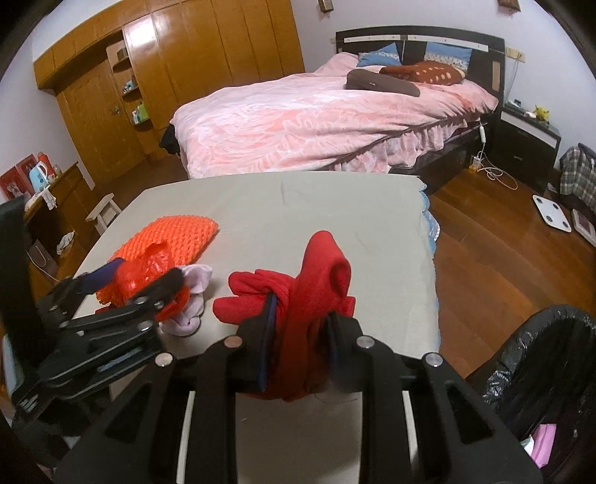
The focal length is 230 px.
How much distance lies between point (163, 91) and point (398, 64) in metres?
2.560

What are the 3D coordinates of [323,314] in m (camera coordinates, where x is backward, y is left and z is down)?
(-0.102, -0.011, 0.033)

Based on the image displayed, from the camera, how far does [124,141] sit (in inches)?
88.77

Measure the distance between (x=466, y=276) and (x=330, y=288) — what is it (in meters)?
0.815

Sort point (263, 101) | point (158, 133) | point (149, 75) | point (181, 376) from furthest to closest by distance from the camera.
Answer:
1. point (158, 133)
2. point (149, 75)
3. point (263, 101)
4. point (181, 376)

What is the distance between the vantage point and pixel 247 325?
8.8 cm

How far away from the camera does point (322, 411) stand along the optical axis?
0.122 meters

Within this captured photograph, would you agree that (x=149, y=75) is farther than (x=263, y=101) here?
Yes

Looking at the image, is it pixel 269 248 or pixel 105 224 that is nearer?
pixel 269 248

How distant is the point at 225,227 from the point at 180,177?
189.4cm

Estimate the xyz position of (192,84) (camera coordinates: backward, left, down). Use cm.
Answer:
(-207.3, 130.7, -195.6)

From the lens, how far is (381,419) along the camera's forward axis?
0.139ft

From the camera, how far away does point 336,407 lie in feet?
0.400

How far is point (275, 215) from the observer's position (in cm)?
27.2

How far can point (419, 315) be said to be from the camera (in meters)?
0.157

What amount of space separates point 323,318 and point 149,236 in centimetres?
22.0

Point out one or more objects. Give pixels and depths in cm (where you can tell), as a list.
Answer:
- red cloth [316, 275]: 10.6 cm
- black-lined trash bin [551, 379]
- lilac cloth [193, 294]: 18.0 cm

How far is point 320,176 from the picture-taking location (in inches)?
12.52
